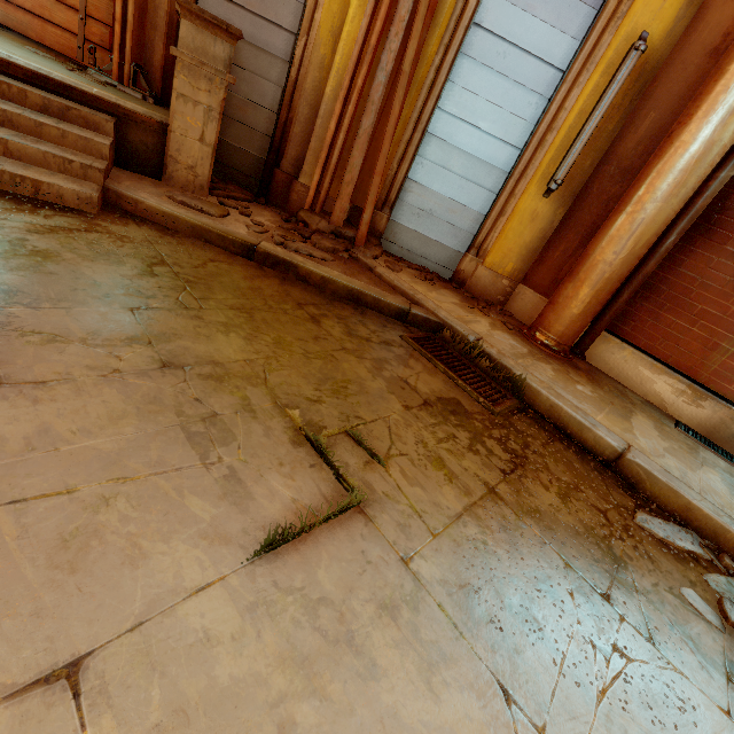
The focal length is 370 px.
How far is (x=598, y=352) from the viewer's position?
4.66m

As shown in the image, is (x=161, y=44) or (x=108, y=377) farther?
(x=161, y=44)

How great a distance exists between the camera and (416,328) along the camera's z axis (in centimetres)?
375

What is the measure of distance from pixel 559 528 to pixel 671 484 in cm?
126

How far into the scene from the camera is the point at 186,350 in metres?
2.02

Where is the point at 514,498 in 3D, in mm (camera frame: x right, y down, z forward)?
(851, 758, 2119)

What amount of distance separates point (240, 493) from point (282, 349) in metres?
1.16

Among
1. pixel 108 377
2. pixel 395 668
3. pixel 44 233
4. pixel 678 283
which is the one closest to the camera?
pixel 395 668

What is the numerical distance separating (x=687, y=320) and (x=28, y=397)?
5.49 meters

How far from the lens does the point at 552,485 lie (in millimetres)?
2385

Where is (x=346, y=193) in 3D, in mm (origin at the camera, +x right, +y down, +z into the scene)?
(-238, -2058, 4348)

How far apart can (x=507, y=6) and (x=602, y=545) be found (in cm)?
527

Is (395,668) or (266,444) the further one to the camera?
(266,444)

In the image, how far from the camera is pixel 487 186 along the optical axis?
4.80m

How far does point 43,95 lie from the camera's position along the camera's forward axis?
3.06 metres

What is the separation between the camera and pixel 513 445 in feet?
8.54

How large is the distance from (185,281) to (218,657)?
7.65 ft

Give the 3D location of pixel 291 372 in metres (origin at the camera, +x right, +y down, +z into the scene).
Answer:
(-0.46, 0.03, 2.25)

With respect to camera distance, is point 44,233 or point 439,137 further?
point 439,137

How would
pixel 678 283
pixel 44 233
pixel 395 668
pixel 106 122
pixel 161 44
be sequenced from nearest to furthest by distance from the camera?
pixel 395 668 → pixel 44 233 → pixel 106 122 → pixel 678 283 → pixel 161 44

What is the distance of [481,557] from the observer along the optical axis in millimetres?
1667

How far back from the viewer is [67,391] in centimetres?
151

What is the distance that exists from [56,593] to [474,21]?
5760 mm
